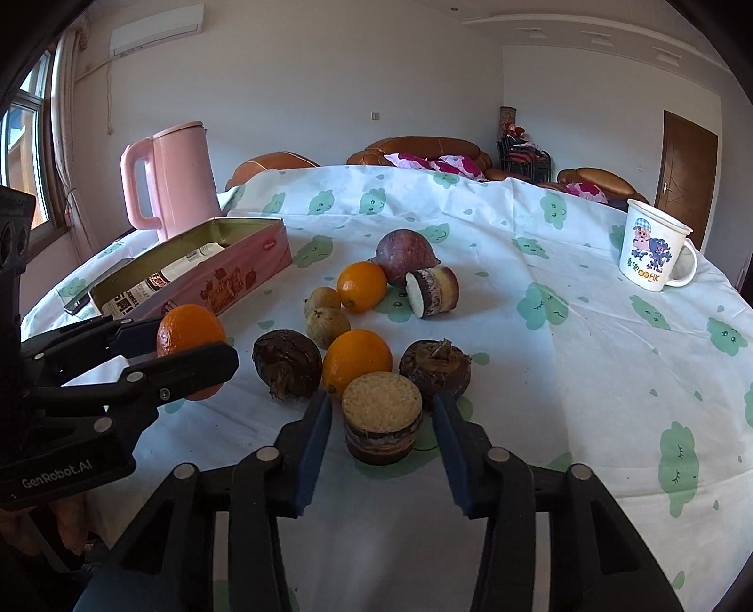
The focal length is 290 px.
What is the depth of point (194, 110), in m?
1.444
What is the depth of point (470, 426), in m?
0.090
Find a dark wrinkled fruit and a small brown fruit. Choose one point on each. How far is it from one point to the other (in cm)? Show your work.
Dark wrinkled fruit: pixel (286, 358), depth ~ 13.2 cm
Small brown fruit: pixel (323, 296), depth ~ 19.4 cm
Gap across the image ~ 3.6 cm
Depth gap = 19.4 - 13.2 = 6.2 cm
Straight-line distance = sqrt(gap across the image**2 + depth gap**2) = sqrt(3.6**2 + 6.2**2) = 7.2 cm
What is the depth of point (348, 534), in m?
0.093
